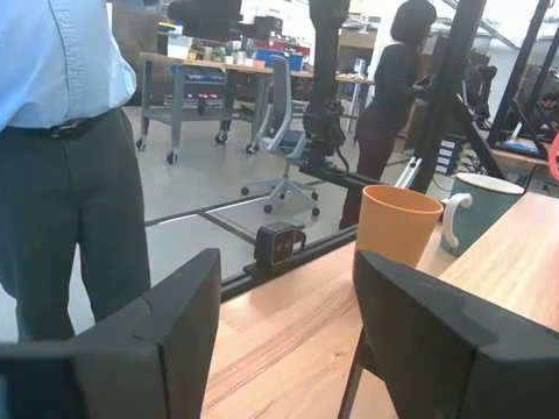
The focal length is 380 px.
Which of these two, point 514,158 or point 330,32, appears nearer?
point 330,32

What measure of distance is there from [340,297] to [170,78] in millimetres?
3558

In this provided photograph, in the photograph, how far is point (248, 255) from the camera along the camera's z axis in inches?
87.48

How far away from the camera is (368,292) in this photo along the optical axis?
9.5 cm

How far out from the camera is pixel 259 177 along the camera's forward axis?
361.2 cm

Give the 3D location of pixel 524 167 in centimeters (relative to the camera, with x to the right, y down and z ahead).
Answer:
(103.2, -18.0, 169.1)

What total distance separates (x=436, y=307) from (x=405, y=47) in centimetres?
202.4

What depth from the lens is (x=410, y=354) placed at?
77 millimetres

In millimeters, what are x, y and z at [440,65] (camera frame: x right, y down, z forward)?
(284, -255, 696)

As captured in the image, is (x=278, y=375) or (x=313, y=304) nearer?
(x=278, y=375)

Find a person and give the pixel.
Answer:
(49,139)

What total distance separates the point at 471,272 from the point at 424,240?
0.185m

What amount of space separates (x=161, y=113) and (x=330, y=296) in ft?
12.167

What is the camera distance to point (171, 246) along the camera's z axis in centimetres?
217.0

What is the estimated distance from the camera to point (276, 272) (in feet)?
1.552

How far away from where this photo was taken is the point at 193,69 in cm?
362.3

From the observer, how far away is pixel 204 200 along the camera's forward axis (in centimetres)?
285.9

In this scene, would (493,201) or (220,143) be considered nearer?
(493,201)
